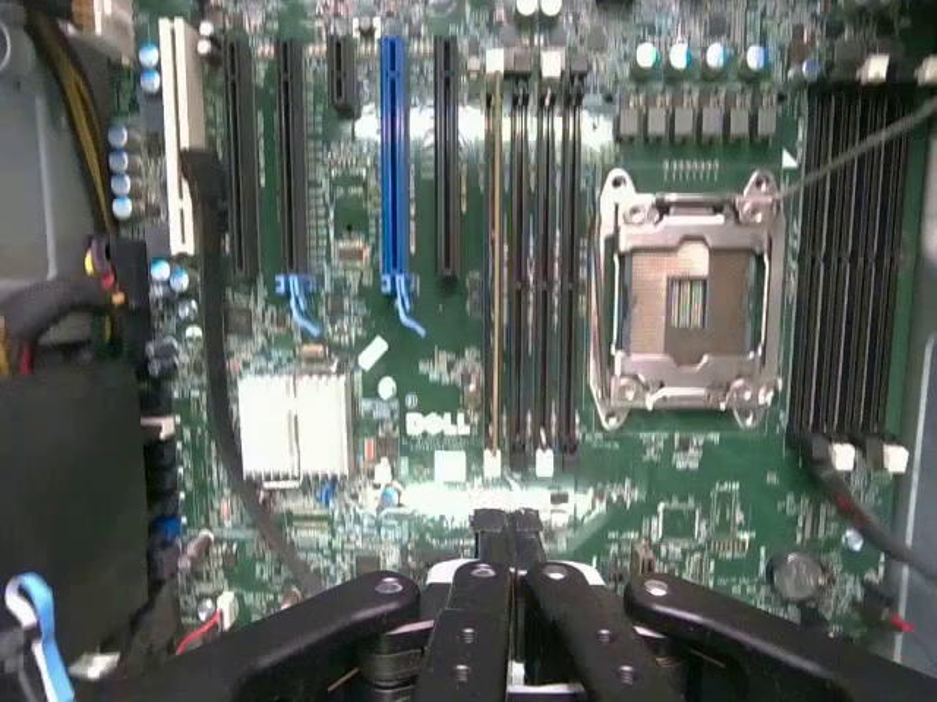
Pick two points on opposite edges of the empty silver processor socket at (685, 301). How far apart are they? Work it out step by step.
Physical size ≈ 8.6 cm
Opposite edges: (684, 408), (688, 193)
Apparent size = √((688 - 684)² + (408 - 193)²) = 215 px
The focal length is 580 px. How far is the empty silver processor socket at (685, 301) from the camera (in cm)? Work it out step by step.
Distance from the camera = focal length × physical size / apparent size = 580 × 8.6 / 215 = 23.2 cm
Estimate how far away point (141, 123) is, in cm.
22.9
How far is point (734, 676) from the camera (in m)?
0.09
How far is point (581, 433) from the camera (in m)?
0.24
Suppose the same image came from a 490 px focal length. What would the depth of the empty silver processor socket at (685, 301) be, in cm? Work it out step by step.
Distance from the camera = focal length × physical size / apparent size = 490 × 8.6 / 215 = 19.6 cm
